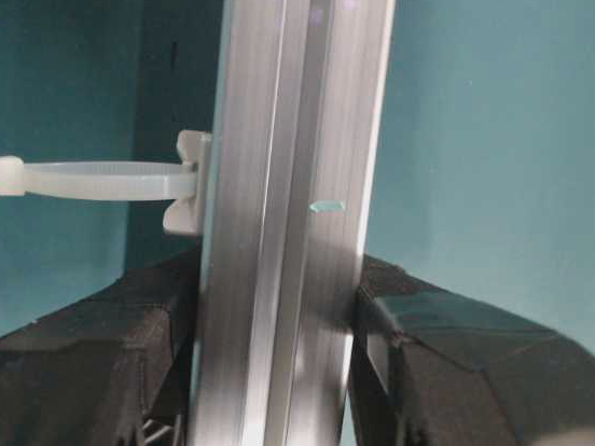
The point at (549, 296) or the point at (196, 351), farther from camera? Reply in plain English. Depth comparison of the point at (549, 296) and the point at (196, 351): the farther is the point at (549, 296).
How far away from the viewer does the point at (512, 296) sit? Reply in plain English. In this image, the depth of the point at (512, 296) is roughly 17.6 centimeters.
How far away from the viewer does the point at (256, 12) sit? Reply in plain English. Seen from the camera, the point at (256, 12) lies at a depth of 11.0 centimeters.
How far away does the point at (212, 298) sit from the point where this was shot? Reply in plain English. In camera coordinates, the point at (212, 298) has a depth of 11.6 centimeters.
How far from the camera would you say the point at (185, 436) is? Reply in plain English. The point at (185, 436) sits 12.1 centimeters from the camera.
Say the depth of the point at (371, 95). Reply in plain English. The z-distance from the camera to the point at (371, 95) is 11.6 centimeters.
